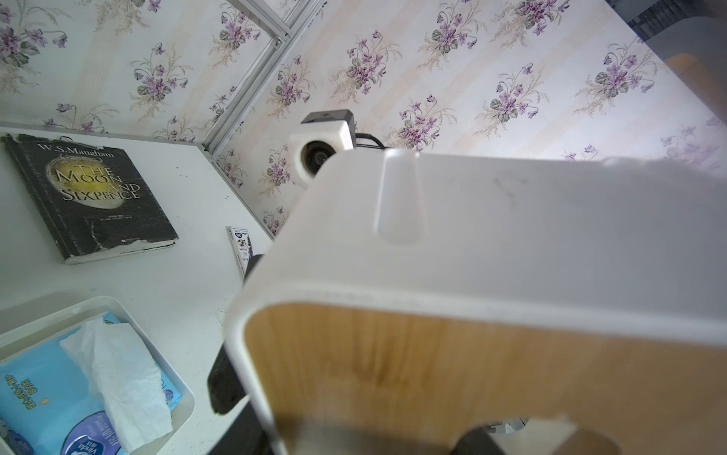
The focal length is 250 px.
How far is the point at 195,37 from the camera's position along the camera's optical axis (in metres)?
0.557

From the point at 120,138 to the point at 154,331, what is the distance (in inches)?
17.92

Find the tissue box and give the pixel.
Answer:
(57, 379)

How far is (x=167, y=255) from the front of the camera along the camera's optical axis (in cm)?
47.3

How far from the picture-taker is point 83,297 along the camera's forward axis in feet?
1.140

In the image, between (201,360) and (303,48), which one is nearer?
(201,360)

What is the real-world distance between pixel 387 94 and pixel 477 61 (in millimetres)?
227

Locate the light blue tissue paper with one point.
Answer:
(35, 394)

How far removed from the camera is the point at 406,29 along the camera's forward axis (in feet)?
2.127

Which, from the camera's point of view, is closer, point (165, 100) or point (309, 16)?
point (165, 100)

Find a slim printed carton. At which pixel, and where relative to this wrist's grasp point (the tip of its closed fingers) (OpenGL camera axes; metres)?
[241, 245], offset (-0.281, 0.004, -0.515)

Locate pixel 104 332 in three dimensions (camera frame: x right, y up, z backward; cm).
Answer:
(-27.8, -11.1, -27.8)

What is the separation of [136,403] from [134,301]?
17.8 cm

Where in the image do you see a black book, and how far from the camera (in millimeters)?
(86, 197), 410 millimeters

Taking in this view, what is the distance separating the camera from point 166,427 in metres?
0.279

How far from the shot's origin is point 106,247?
0.386m

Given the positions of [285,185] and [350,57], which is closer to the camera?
[350,57]

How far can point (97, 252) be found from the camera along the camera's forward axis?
375 millimetres

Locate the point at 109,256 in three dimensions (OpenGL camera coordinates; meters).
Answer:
(-0.388, -0.046, -0.397)

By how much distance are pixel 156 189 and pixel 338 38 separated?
0.568m

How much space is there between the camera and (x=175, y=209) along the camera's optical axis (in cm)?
54.9
